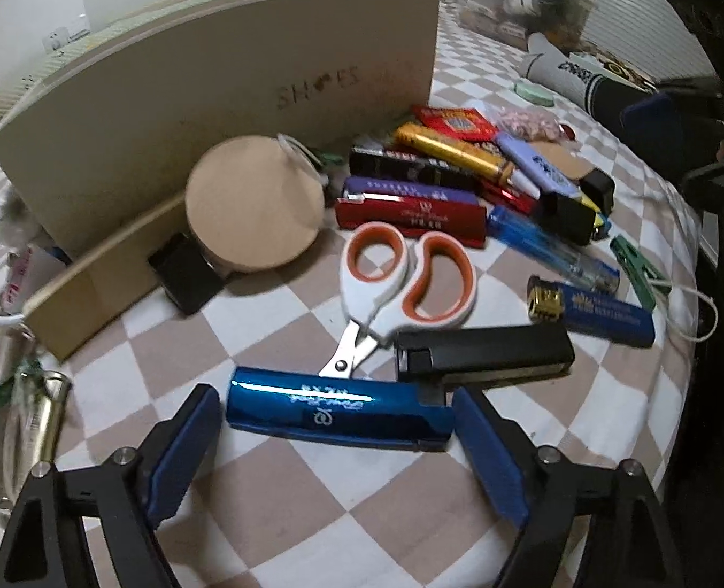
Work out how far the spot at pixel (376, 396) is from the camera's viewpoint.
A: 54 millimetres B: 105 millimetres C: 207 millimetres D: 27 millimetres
B: 105 millimetres
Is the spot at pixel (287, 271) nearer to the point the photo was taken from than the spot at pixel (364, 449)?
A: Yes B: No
B: No
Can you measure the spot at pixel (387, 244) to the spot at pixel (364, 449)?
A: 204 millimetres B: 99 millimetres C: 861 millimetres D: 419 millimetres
B: 99 millimetres
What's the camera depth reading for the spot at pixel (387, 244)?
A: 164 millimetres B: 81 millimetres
A: 164 millimetres
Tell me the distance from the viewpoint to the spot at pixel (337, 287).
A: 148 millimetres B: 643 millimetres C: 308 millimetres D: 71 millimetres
A: 148 millimetres
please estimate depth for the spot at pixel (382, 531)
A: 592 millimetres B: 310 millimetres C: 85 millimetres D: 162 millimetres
C: 85 millimetres
